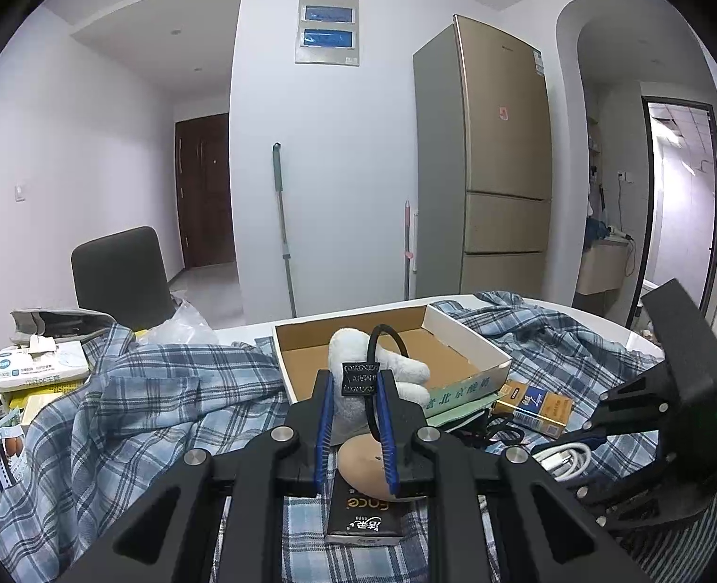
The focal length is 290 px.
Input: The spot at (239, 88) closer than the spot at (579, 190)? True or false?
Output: True
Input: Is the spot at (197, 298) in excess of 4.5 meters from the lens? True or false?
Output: False
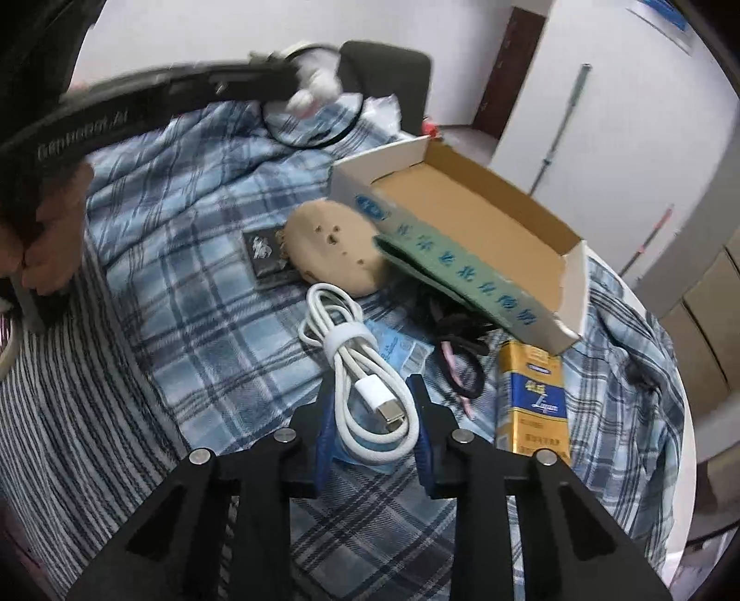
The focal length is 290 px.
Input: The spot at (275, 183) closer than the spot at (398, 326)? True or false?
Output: False
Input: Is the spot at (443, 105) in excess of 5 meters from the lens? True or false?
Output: False
